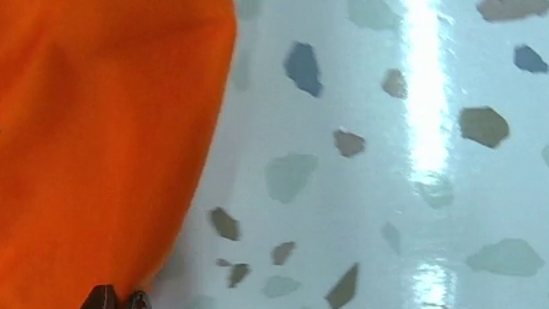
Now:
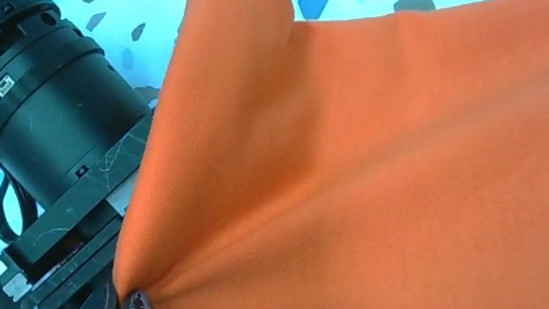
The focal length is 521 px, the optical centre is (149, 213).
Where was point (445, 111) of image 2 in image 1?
out of view
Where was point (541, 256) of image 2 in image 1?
out of view
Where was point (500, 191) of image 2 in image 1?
out of view
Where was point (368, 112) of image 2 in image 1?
out of view
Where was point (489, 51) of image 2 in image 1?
out of view
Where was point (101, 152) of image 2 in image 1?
moved
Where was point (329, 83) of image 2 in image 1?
out of view
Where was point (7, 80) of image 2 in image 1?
out of view
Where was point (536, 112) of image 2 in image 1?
out of view
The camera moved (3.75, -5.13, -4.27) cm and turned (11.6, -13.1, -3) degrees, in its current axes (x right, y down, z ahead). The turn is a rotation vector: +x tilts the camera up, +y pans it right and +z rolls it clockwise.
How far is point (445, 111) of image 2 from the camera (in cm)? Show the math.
In image 1: out of view, so can't triangulate
Depth by eye ≈ 18.0 cm
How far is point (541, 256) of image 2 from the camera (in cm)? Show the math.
In image 1: out of view, so can't triangulate
Depth by eye ≈ 16.4 cm
